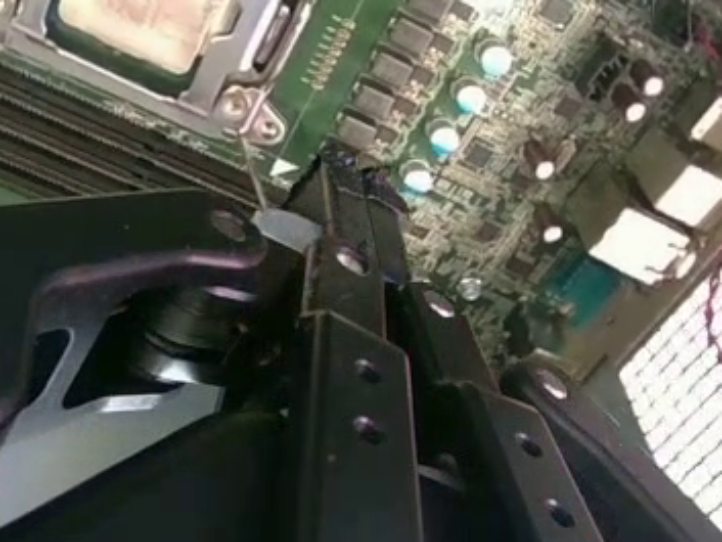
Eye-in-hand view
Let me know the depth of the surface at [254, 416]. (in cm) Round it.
about 9 cm
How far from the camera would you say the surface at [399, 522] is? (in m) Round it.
about 0.07 m
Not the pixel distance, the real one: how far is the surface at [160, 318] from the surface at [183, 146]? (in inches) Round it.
about 6 in
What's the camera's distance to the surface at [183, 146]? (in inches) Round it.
about 9 in
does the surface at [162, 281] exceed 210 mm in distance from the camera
nope
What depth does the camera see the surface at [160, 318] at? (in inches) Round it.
about 4 in
